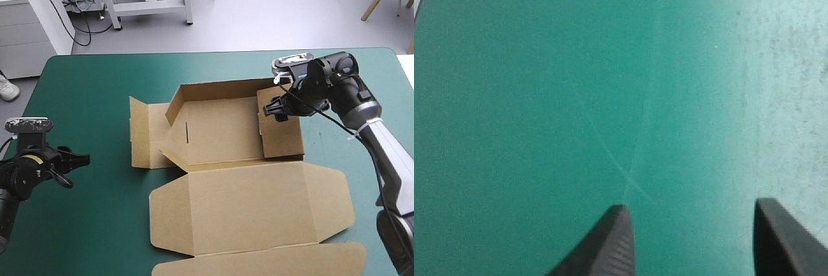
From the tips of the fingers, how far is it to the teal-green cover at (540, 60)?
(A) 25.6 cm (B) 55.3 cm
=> (A) 25.6 cm
